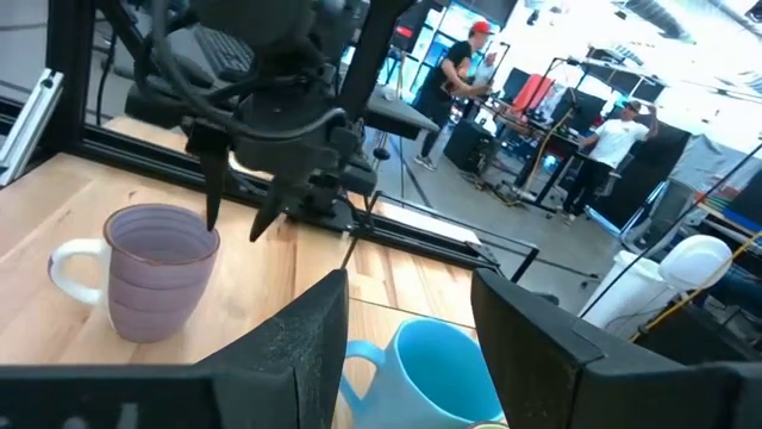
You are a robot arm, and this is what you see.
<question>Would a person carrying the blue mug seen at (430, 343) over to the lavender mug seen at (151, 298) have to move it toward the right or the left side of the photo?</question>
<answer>left</answer>
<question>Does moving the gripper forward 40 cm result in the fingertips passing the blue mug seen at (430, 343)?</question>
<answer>yes</answer>
